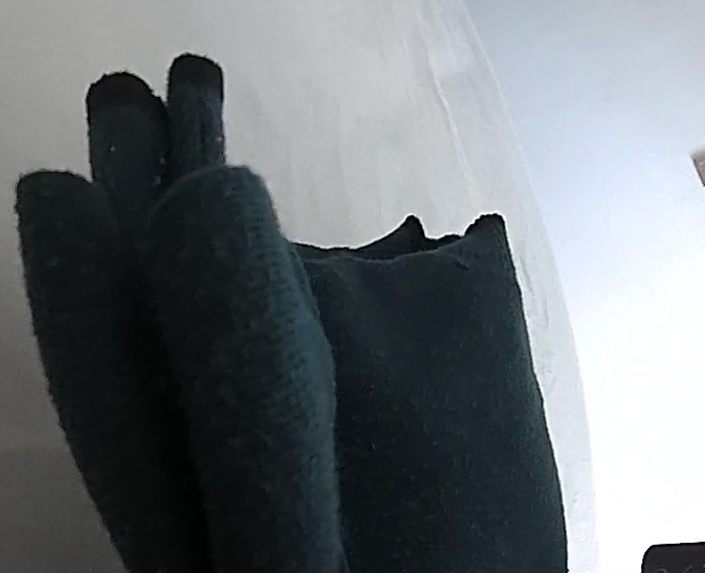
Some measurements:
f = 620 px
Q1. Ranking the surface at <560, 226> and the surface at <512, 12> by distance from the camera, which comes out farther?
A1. the surface at <512, 12>

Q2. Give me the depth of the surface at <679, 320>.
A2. 4.9ft

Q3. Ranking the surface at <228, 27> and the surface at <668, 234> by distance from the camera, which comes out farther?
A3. the surface at <668, 234>

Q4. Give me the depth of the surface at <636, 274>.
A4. 5.2ft

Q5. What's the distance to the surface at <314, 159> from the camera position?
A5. 1.4ft

